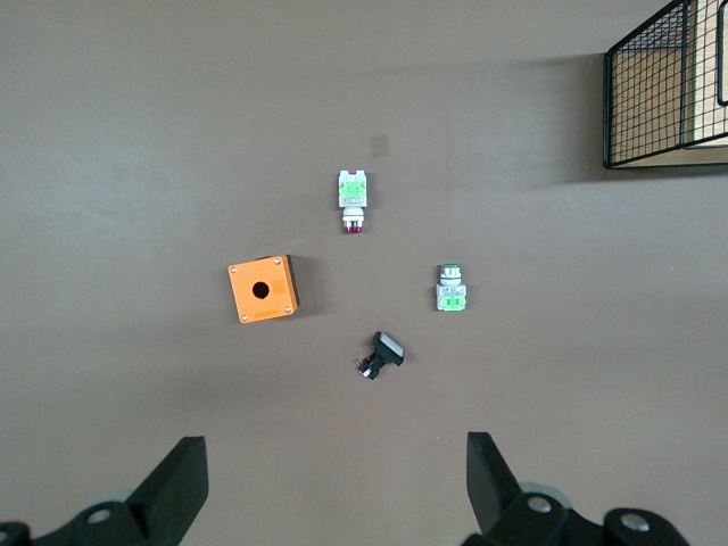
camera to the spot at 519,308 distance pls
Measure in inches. 25.0
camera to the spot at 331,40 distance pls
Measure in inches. 23.4
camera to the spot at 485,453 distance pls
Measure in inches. 5.2
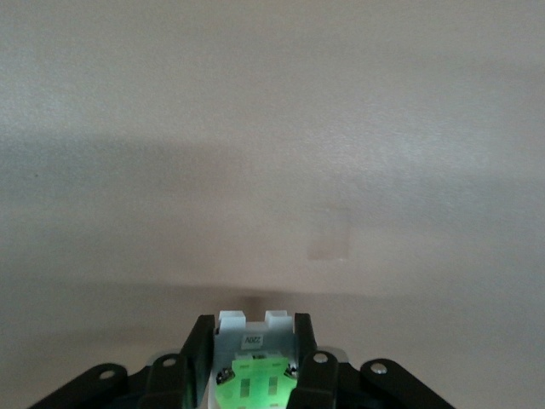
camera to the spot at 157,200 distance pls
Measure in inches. 6.8
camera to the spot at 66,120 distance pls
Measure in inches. 6.4
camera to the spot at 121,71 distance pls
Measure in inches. 6.3
